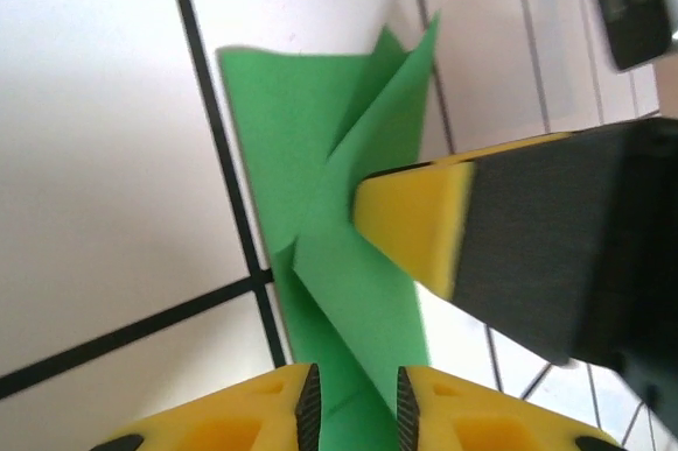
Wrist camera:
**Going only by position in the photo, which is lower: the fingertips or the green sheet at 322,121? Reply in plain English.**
The fingertips are lower in the photo.

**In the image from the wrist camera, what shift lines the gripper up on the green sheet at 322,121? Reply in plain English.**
Relative to where the gripper currently aims, the green sheet at 322,121 lies 1.1 centimeters left and 3.8 centimeters up.

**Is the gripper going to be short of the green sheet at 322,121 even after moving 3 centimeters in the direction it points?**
Yes

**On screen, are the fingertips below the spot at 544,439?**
No.

